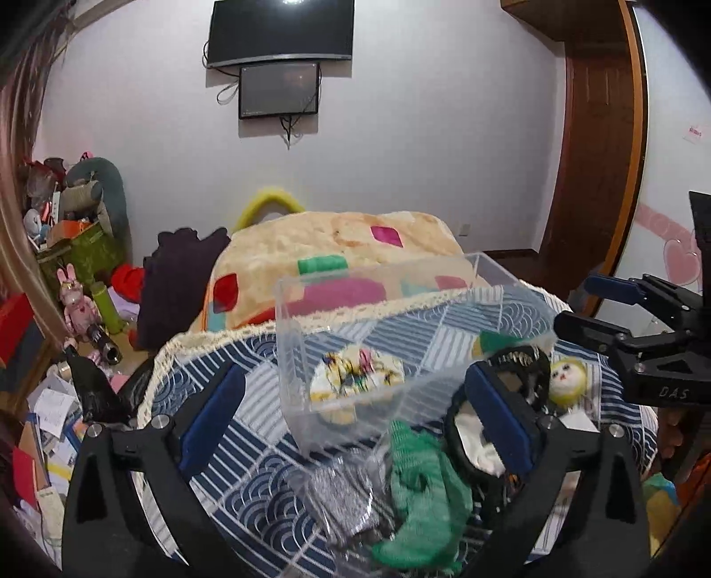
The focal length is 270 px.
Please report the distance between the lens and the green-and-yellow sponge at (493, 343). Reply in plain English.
Measured from the camera, the green-and-yellow sponge at (493, 343) is 0.246 metres away.
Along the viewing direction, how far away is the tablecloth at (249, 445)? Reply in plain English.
Measured from the camera, the tablecloth at (249, 445) is 0.193 metres away.
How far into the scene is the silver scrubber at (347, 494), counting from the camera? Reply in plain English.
Measured from the camera, the silver scrubber at (347, 494) is 0.137 metres away.
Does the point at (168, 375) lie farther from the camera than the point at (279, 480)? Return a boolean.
true
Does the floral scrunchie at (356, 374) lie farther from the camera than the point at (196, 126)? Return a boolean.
false
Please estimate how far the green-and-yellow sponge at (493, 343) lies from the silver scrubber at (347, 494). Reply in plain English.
In the real scene, the green-and-yellow sponge at (493, 343) and the silver scrubber at (347, 494) are separated by 0.196 metres, point to point.
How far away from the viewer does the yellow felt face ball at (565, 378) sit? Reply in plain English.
Looking through the camera, the yellow felt face ball at (565, 378) is about 0.193 metres away.
